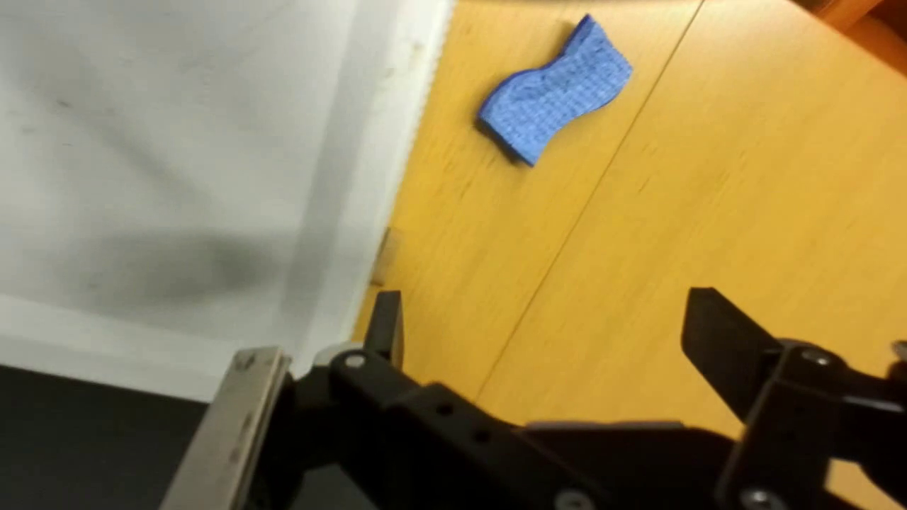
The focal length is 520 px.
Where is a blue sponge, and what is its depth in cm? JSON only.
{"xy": [556, 93], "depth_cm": 41.3}
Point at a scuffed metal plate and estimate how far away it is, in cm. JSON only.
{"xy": [230, 425], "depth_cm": 9.4}
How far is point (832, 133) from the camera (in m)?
0.461
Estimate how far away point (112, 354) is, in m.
0.299
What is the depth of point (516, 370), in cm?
51.6
